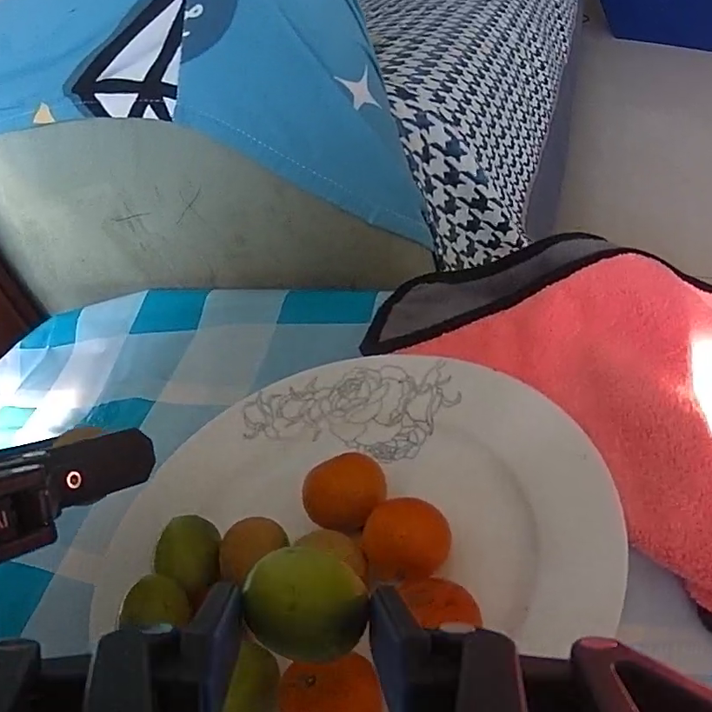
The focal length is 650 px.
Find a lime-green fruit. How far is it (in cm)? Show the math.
Position in the image: (302, 602)
Edges: (305, 547), (305, 662)
Size in pixels = 662 − 547 = 115 px
True size ≈ 2.5 cm
Depth = focal length × true size ÷ size in pixels = 650 × 2.5 ÷ 115 = 14.1 cm
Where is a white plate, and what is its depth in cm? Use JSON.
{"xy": [457, 434], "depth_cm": 25.4}
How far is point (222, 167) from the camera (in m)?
0.328
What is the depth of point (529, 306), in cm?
26.4
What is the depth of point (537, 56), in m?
0.692
